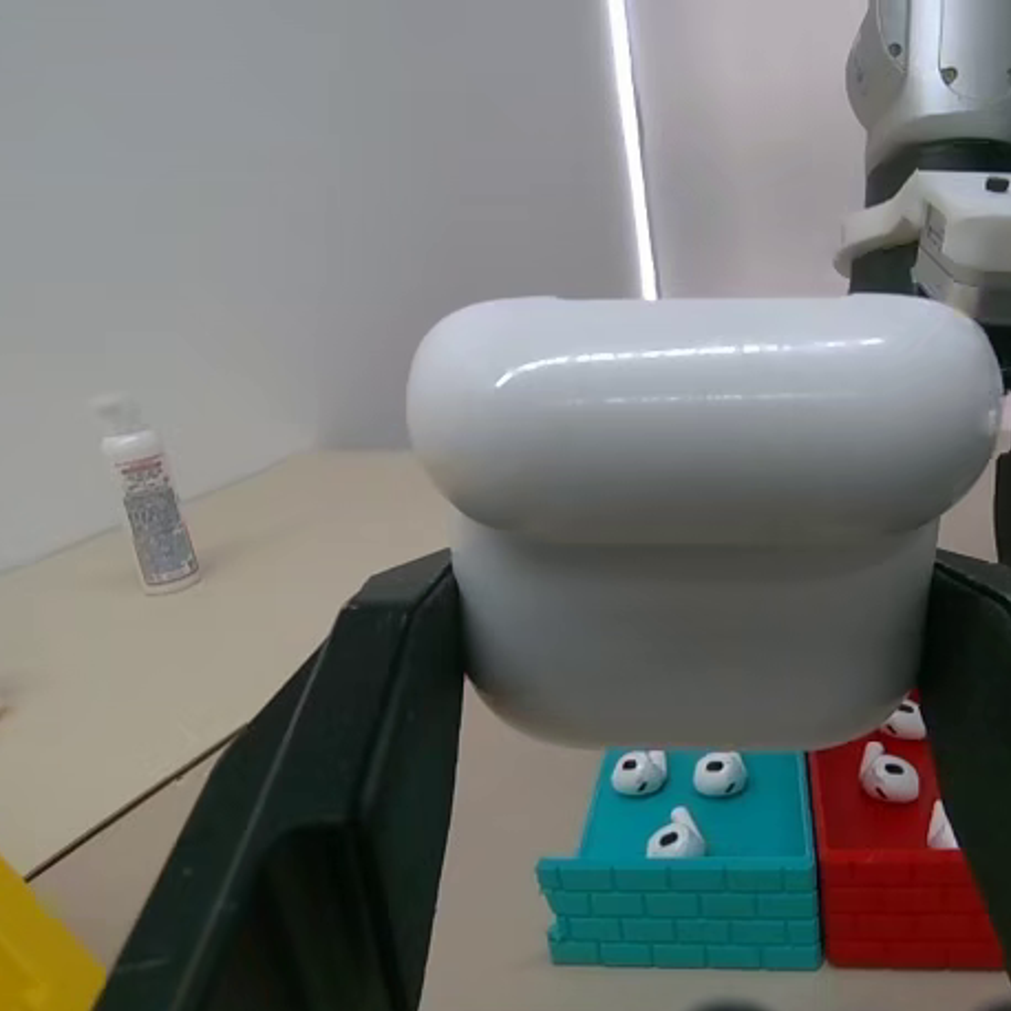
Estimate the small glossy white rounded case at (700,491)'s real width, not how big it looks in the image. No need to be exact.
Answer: 5 centimeters
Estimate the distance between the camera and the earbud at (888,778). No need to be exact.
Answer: 26 centimeters
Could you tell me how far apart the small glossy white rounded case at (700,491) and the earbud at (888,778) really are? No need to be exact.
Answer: 22 centimeters
